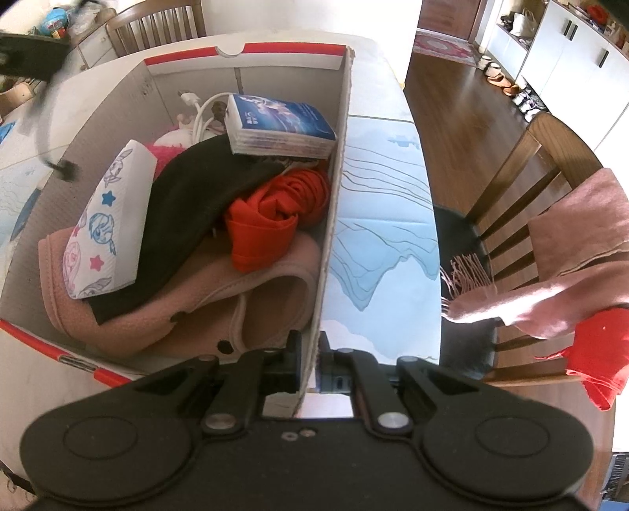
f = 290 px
What is the distance between the camera and the blue booklet at (279, 126)?
A. 28 centimeters B. 18 centimeters
Answer: B. 18 centimeters
What is the distance between the camera and the chair at (504, 177)?
A. 23 centimeters B. 98 centimeters C. 48 centimeters
Answer: C. 48 centimeters
What is the distance between the camera and point (545, 235)?
A. 69 centimeters B. 37 centimeters
Answer: B. 37 centimeters
What is the distance between the camera and the black cloth at (185, 204)?
A. 15 centimeters B. 29 centimeters
Answer: A. 15 centimeters
What is the distance between the camera and the white counter at (389, 98)?
A. 52 centimeters B. 32 centimeters
Answer: B. 32 centimeters
What is the distance between the camera and the pink scarf at (550, 267)?
A. 36 centimeters B. 62 centimeters C. 107 centimeters D. 184 centimeters
Answer: A. 36 centimeters
Which one is deeper in the image, the orange cloth at (271, 220) or point (382, 332)?
A. the orange cloth at (271, 220) B. point (382, 332)
Answer: B. point (382, 332)
point (212, 152) further from lens than the cartoon-printed pack at (110, 220)
A. Yes B. No
Answer: A. Yes
